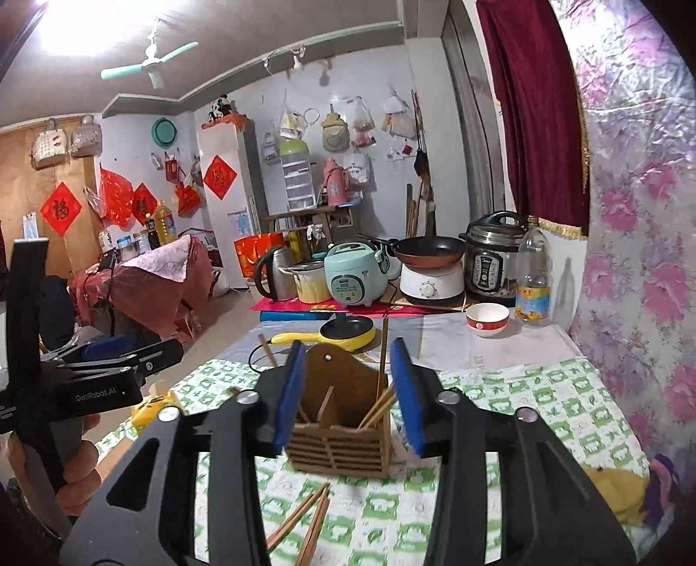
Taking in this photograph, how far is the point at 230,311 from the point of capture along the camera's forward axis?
2.230 meters

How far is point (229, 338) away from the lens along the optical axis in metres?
1.743

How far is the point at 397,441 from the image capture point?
1.156ft

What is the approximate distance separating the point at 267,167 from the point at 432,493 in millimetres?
2713

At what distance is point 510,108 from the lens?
2.280ft

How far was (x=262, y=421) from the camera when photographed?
0.250 feet

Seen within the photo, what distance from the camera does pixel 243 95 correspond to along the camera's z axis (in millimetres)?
2172

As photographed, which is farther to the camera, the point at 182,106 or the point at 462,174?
the point at 182,106

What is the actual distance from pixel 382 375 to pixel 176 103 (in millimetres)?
3168

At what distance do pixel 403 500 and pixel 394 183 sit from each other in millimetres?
2321

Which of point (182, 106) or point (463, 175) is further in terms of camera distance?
point (182, 106)

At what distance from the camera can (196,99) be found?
2052mm

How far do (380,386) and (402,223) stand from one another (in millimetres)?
2218

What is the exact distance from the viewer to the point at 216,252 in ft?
8.762

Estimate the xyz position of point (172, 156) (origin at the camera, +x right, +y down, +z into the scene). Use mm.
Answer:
(-1974, -1380, 2307)

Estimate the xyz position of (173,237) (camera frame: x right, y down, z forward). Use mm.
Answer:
(-1256, -302, 1610)

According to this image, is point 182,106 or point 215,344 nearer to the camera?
point 215,344
